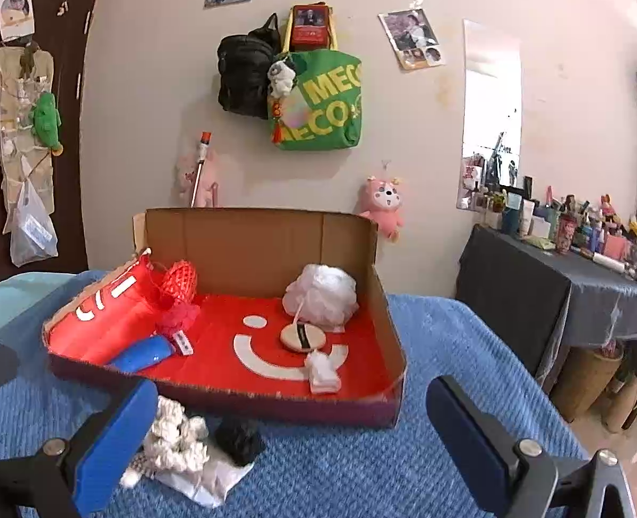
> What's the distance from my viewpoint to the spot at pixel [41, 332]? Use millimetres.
Looks like 320 mm.
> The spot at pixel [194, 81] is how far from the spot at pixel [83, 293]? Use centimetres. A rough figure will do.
Close to 115 cm.
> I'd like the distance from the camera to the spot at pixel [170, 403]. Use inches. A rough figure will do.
The depth is 9 in.
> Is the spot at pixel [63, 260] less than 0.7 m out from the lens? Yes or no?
No.
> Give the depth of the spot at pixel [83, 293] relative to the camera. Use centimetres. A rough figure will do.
Looks like 31 cm.
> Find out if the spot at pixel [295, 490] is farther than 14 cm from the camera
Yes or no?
Yes.
